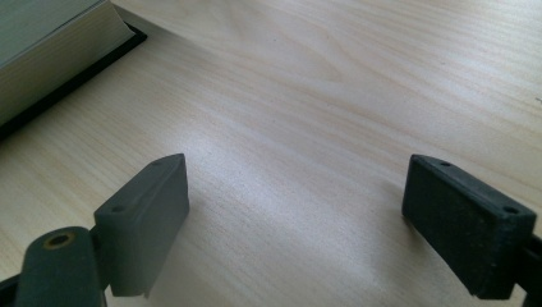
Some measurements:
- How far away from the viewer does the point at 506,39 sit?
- 14.6 cm
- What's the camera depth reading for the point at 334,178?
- 10.9 cm
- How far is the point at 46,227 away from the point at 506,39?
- 22.9 cm
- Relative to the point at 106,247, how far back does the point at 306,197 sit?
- 4.6 cm
